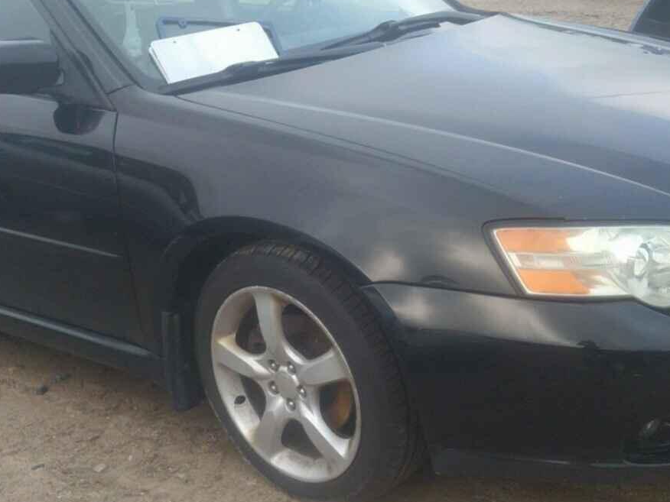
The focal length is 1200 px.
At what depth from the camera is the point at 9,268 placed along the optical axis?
372 cm

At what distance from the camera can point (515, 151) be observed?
2866 mm

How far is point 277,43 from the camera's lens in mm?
3703

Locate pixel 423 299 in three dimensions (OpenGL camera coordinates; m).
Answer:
(0.20, -0.11, -2.74)

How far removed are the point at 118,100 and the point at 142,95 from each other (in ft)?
0.23

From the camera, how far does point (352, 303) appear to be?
288 centimetres

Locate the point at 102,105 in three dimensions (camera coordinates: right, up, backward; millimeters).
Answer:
(-655, 410, -3357)

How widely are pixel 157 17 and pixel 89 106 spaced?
1.33 ft

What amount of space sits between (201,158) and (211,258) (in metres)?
0.29

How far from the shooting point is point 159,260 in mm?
3242

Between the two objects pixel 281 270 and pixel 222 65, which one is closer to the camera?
pixel 281 270

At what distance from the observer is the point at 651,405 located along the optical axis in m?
2.64

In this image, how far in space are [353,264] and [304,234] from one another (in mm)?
157

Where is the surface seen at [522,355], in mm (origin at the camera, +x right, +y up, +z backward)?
(413, -232, -2656)

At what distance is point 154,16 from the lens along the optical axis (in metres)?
3.61

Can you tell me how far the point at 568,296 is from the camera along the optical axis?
2634 mm

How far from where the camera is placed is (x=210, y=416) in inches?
152

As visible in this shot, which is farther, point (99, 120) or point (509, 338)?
point (99, 120)

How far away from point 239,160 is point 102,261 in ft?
2.00

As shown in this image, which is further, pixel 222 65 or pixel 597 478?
pixel 222 65

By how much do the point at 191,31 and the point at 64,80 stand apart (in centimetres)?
42
